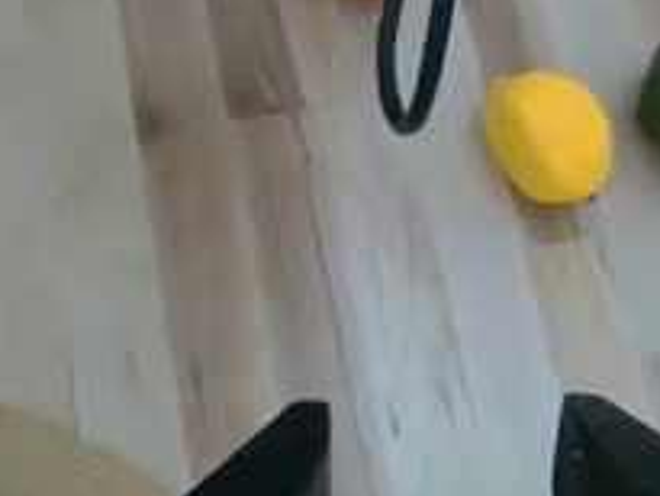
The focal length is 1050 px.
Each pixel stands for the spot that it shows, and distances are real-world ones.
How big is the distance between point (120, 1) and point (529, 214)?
229 millimetres

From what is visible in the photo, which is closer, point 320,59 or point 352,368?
point 352,368

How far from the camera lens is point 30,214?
1.570 feet

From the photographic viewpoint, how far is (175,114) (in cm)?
50.4

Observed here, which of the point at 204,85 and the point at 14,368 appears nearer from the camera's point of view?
the point at 14,368

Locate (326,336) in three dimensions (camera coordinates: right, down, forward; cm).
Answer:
(-0.1, 4.1, 48.2)

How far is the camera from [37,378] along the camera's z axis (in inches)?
17.97

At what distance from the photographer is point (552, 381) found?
49.1 cm

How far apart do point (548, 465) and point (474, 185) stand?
0.140 m

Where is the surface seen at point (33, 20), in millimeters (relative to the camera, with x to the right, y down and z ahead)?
(-144, -110, 508)

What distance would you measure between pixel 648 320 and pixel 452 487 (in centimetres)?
13.1

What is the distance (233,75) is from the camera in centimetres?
51.5

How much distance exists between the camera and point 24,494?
1.444 feet

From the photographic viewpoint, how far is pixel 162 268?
480 mm

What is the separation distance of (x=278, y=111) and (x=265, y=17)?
0.171 ft

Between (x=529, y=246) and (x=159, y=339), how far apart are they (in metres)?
0.185

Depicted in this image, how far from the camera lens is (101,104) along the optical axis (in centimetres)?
50.0

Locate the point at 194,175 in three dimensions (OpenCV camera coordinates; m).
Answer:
(-0.064, -0.034, 0.496)

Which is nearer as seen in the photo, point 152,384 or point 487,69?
point 152,384

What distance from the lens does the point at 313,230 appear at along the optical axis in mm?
496

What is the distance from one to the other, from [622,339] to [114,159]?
259 mm
